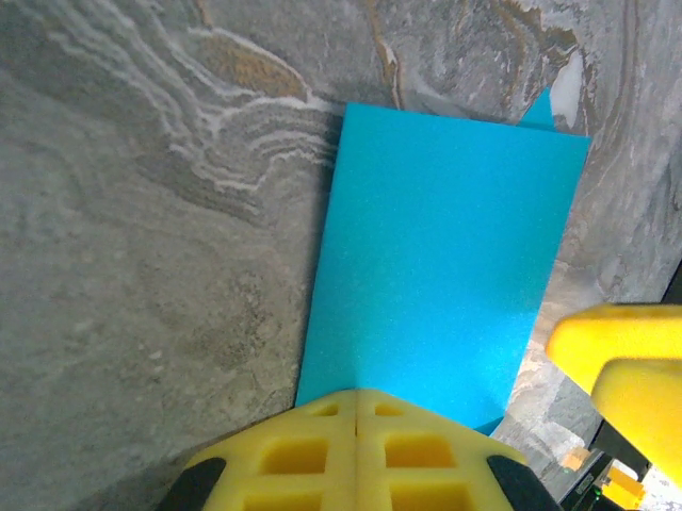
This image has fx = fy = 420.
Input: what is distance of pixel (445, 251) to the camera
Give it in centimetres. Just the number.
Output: 9.4
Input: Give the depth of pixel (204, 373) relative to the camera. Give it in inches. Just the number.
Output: 2.5
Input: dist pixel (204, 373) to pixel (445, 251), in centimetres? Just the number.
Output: 5.6
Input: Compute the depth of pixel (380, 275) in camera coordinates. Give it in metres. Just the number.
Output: 0.082
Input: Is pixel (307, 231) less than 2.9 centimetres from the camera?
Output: nope
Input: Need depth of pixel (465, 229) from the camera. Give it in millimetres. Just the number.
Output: 95
